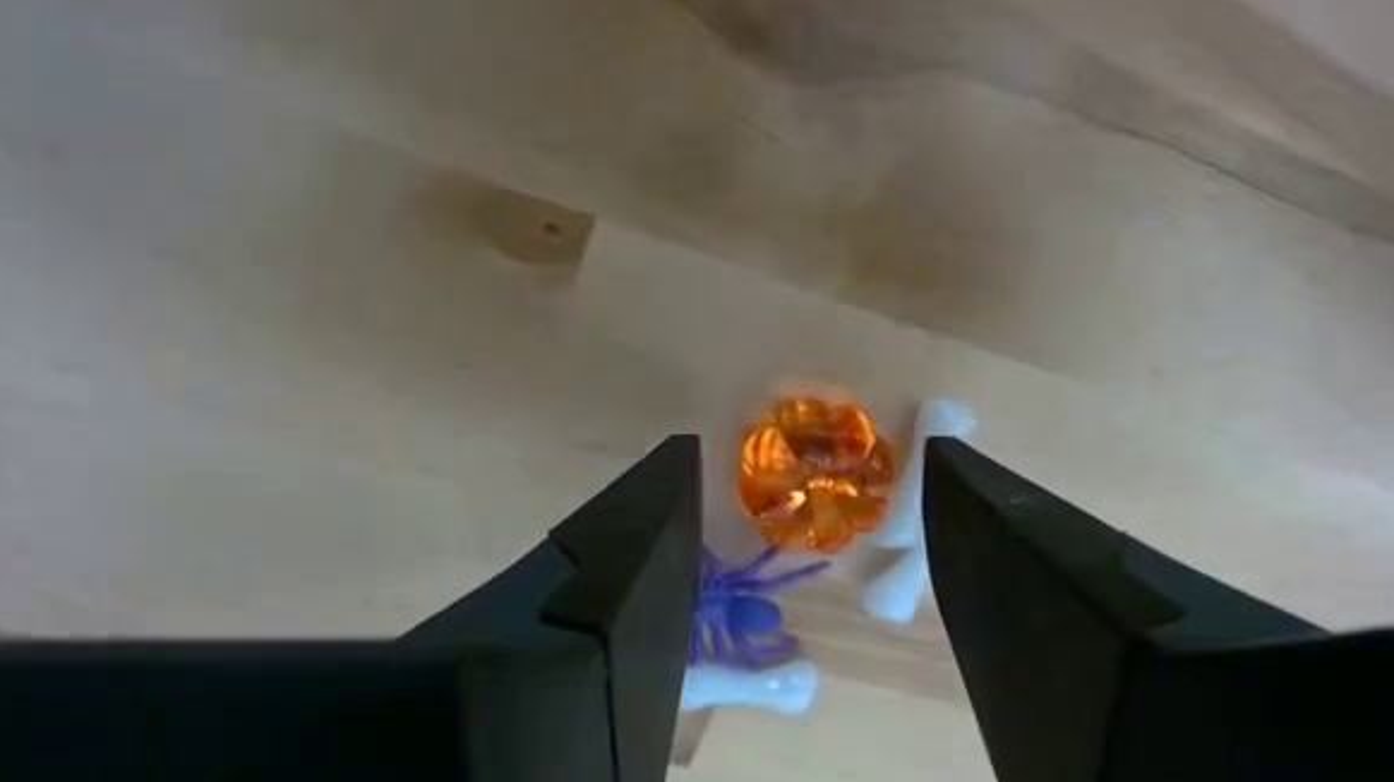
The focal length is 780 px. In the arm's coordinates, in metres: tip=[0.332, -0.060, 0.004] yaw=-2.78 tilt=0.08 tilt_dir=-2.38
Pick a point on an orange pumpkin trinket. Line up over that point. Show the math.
Orange pumpkin trinket: pixel (814, 471)
Where the gripper would land: (820, 451)
Error right in the image ≈ -0.001 m
Error up in the image ≈ -0.003 m
Image right, in the arm's axes = (cos(yaw), sin(yaw)) = (cos(-2.78), sin(-2.78)) = (-0.935, -0.354)
Image up, in the arm's axes = (-sin(yaw), cos(yaw)) = (0.354, -0.935)
Move = error right × image right + error up × image up = -0.001 × (-0.935, -0.354) + (-0.003) × (0.354, -0.935) = (0.000, 0.003) m
New position = tip + move = (0.332, -0.060) + (0.000, 0.003) = (0.332, -0.057) m
Length of the move = √(0.000² + 0.003²) = 0.003 m
Lined up to begin with (within 0.02 m)? 0.003 < 0.02, so yes
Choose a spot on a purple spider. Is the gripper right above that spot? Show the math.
Purple spider: pixel (742, 608)
Where the gripper would land: (820, 451)
Error right in the image ≈ -0.012 m
Error up in the image ≈ -0.029 m
Image right, in the arm's axes = (cos(yaw), sin(yaw)) = (cos(-2.78), sin(-2.78)) = (-0.935, -0.354)
Image up, in the arm's axes = (-sin(yaw), cos(yaw)) = (0.354, -0.935)
Move = error right × image right + error up × image up = -0.012 × (-0.935, -0.354) + (-0.029) × (0.354, -0.935) = (0.001, 0.031) m
New position = tip + move = (0.332, -0.060) + (0.001, 0.031) = (0.333, -0.029) m
Length of the move = √(0.001² + 0.031²) = 0.031 m
Lined up (within 0.02 m)? 0.031 ≥ 0.02, so no
